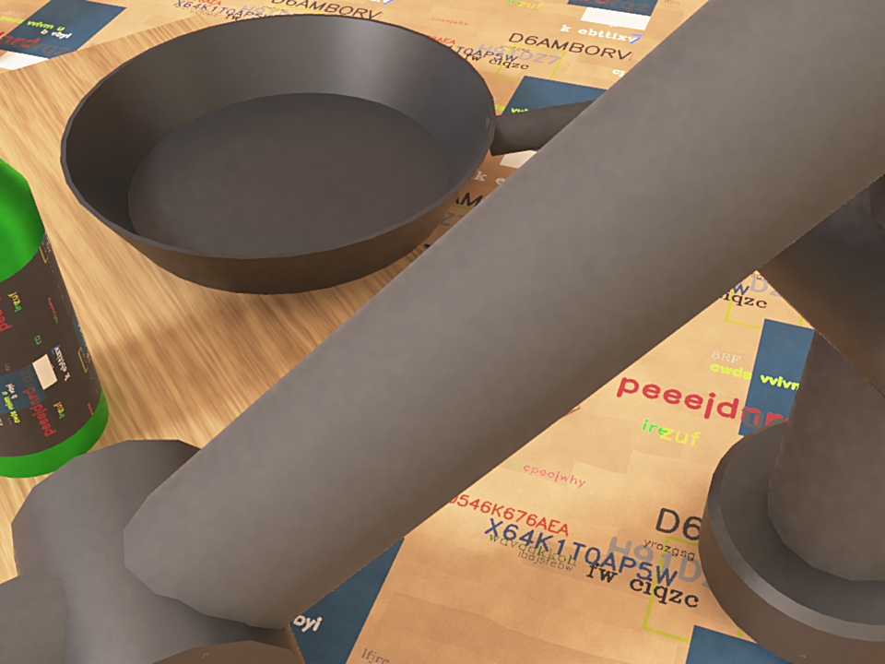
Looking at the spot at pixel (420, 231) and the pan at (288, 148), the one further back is the pan at (288, 148).
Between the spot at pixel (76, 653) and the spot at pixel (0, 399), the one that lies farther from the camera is the spot at pixel (0, 399).
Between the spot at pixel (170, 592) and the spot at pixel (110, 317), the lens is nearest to the spot at pixel (170, 592).
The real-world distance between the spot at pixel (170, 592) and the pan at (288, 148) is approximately 0.379 m.
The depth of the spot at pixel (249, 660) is 0.329 m.
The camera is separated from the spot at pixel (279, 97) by 0.694 m.
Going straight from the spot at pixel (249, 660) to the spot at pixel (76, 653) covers 0.051 m.
